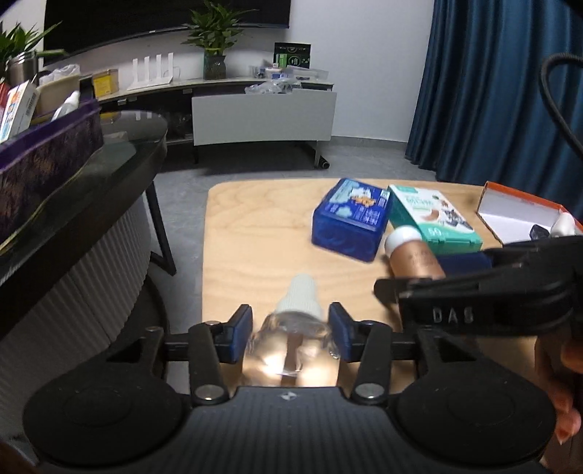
With the gripper at the image centre, which of its sides is less likely to bump the orange-rimmed white box at (509, 211), left or right? left
Which way, right or left, should you tell someone standing in front of the camera and facing it to turn so the orange-rimmed white box at (509, 211) is straight ahead? left
